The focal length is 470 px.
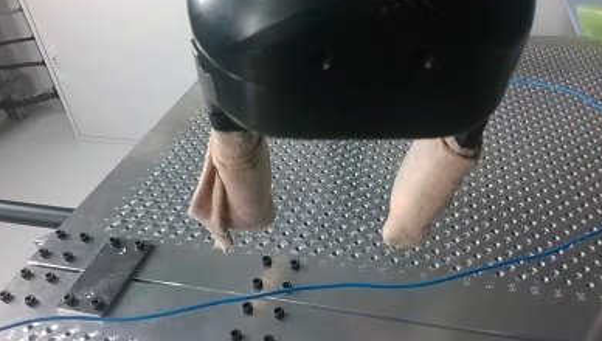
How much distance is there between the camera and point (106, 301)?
1.471 ft

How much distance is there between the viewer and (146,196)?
0.587 metres

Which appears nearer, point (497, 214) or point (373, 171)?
point (497, 214)

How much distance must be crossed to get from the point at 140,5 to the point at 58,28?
369 millimetres

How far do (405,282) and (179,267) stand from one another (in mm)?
229

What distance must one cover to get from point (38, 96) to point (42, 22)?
2.366 feet

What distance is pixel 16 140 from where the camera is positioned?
2056 mm

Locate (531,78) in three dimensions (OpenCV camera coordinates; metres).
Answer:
(0.381, -0.152, 0.781)

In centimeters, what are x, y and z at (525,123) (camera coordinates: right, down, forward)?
(31.8, -6.7, 67.0)

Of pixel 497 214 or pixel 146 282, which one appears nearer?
pixel 146 282

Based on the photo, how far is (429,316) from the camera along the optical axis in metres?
0.416

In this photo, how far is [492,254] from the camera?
1.544 feet

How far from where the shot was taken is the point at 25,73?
7.732 feet

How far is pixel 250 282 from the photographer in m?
0.461

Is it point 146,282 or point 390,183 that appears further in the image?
point 390,183

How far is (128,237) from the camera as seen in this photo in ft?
1.724

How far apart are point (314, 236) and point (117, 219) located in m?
0.234

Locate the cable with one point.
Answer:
(343,285)
